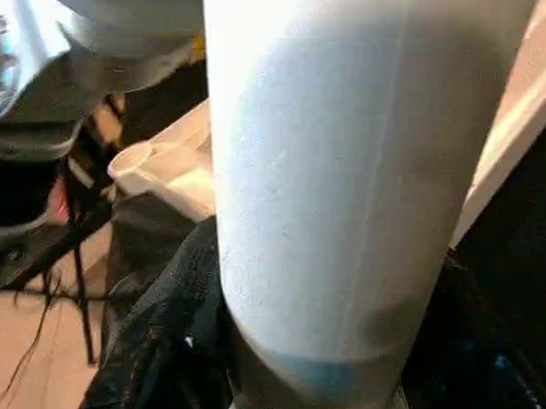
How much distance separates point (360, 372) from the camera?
7.2 cm

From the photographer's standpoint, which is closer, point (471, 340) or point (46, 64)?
point (471, 340)

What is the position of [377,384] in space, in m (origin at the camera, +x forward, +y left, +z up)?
(0.075, -0.021, -0.037)

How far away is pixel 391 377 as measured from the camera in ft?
0.25

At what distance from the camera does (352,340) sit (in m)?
0.07

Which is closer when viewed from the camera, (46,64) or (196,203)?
(46,64)

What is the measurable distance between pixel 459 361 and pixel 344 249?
0.03 metres

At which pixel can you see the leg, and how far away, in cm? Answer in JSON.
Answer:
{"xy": [356, 166], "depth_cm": 5.2}

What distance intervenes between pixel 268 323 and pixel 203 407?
0.79 inches

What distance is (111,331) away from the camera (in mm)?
282

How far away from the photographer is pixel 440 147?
52mm

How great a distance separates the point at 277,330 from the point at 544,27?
0.47 m

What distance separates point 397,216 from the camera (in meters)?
0.06

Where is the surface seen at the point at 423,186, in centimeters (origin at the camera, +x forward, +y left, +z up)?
(5.5, -2.2, 0.3)

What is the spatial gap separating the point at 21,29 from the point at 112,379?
15.3 cm

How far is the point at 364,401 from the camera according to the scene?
77 mm

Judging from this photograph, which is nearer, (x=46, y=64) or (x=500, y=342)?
(x=500, y=342)

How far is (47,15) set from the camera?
14.4 centimetres
